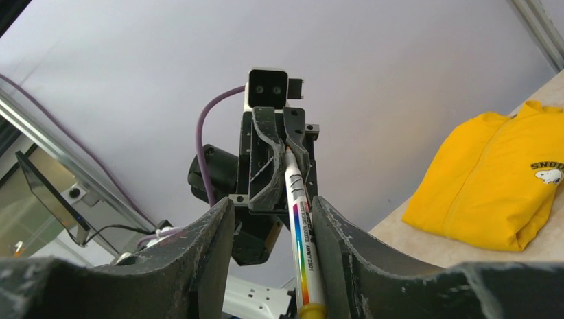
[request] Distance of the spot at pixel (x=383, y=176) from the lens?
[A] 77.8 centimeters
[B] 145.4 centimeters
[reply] A
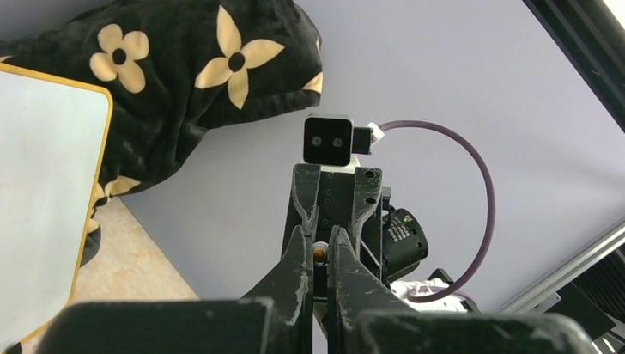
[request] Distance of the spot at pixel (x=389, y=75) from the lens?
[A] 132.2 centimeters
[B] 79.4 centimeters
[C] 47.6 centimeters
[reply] B
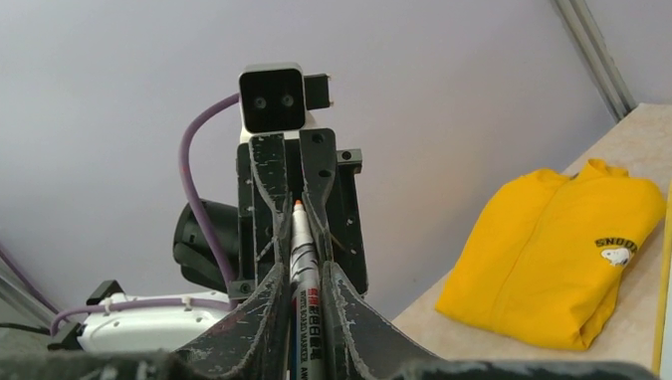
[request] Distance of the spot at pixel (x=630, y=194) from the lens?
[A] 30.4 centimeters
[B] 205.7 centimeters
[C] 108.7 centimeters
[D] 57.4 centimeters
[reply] D
